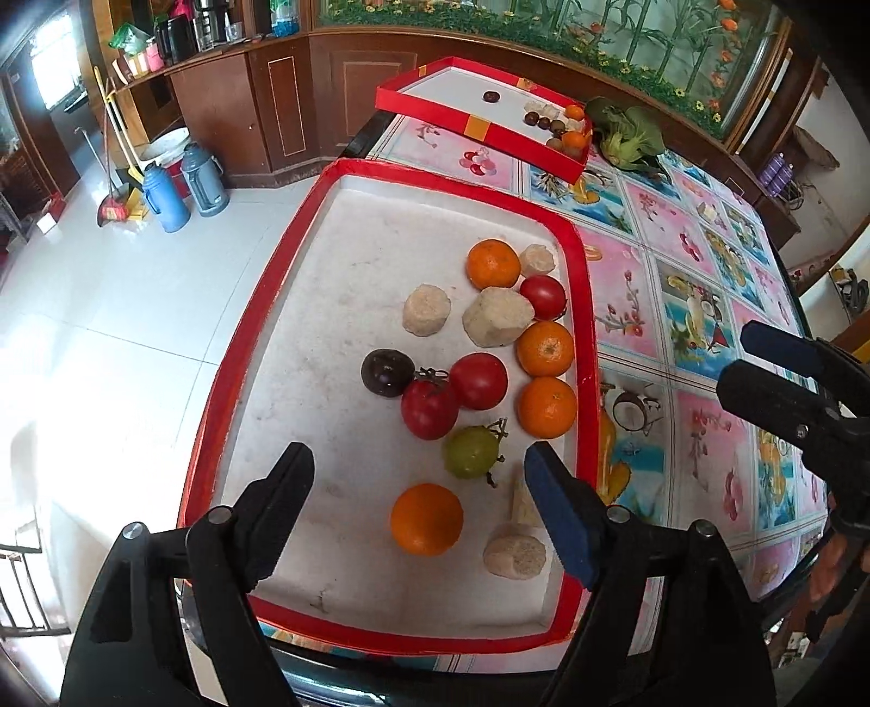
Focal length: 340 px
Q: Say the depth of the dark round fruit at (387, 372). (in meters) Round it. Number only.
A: 0.17
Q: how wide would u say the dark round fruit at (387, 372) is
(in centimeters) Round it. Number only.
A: 3
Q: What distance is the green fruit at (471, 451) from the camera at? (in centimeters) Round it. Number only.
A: 16
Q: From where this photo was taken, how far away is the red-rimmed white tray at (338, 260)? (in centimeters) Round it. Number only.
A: 22
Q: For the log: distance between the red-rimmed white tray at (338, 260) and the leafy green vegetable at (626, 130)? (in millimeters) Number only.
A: 414
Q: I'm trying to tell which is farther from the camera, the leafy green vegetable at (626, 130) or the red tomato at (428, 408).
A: leafy green vegetable
